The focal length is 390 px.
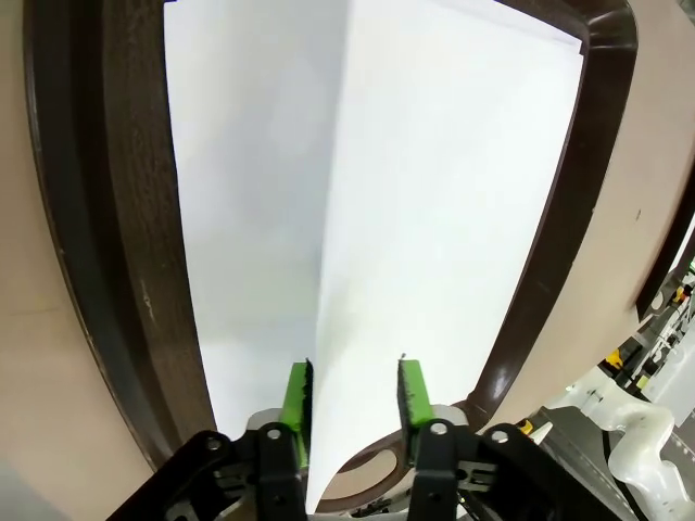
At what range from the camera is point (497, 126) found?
6.83 inches

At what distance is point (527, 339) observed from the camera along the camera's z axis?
0.951ft

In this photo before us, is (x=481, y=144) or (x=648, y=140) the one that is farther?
(x=648, y=140)

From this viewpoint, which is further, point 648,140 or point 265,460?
point 648,140

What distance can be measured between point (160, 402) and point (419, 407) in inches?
4.89

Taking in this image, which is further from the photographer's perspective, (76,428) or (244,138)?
(76,428)

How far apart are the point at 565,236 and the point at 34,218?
0.968 ft

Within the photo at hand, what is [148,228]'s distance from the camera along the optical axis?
12.3 cm

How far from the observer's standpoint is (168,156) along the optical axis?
0.115 metres

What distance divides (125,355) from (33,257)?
0.173ft

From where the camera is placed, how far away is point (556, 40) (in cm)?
16.4

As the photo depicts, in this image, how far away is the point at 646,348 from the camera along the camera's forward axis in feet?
6.145

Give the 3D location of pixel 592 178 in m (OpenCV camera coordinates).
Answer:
(0.161, -0.055, 0.217)

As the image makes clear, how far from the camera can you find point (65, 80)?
79 mm

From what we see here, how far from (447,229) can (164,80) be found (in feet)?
0.470

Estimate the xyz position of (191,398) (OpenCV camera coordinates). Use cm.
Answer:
(-7.6, 6.8, 17.6)

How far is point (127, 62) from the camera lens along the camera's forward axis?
0.302 ft

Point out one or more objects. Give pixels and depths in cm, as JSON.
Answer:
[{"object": "top sheet", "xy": [433, 218], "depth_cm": 18.0}]
